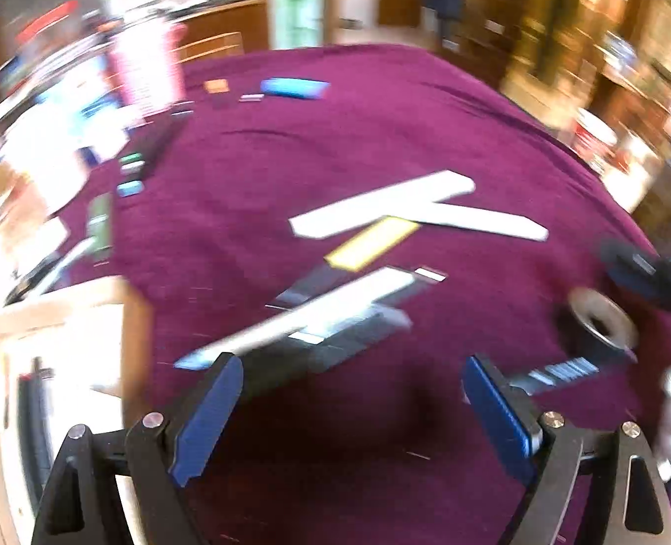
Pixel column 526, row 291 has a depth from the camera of 189 millimeters.
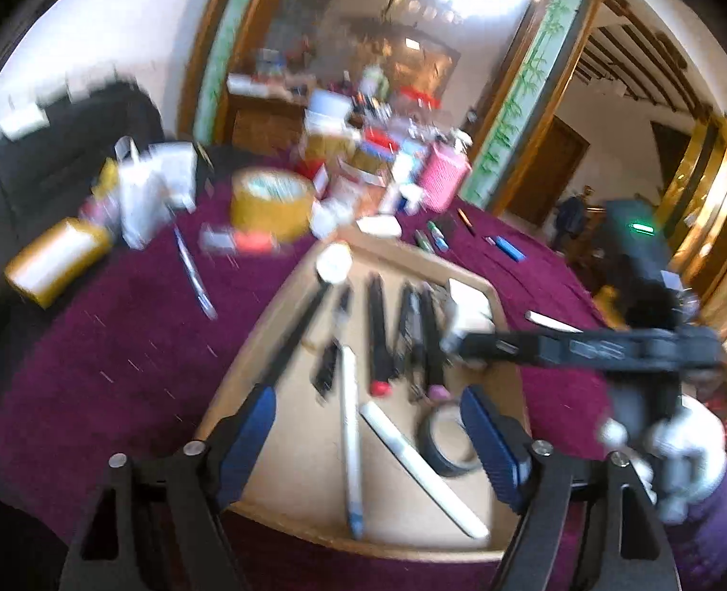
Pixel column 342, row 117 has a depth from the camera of 425 millimeters.
